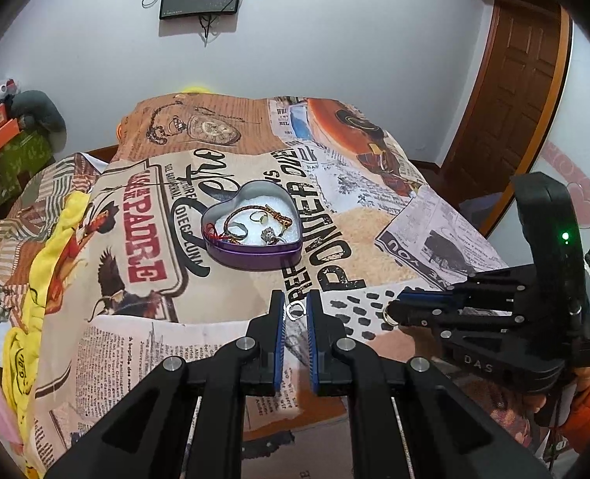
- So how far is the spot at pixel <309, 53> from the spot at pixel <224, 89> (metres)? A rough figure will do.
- The vector from the spot at pixel <309, 53> to the spot at pixel <224, 89> has a length of 0.53 meters.
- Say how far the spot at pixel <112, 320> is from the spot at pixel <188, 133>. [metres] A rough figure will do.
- As the crow flies, the spot at pixel <112, 320> to the spot at pixel <188, 133> is 0.44 meters.
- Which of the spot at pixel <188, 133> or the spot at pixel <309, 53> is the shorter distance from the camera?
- Between the spot at pixel <188, 133> and the spot at pixel <309, 53>, the lens is nearest to the spot at pixel <188, 133>.
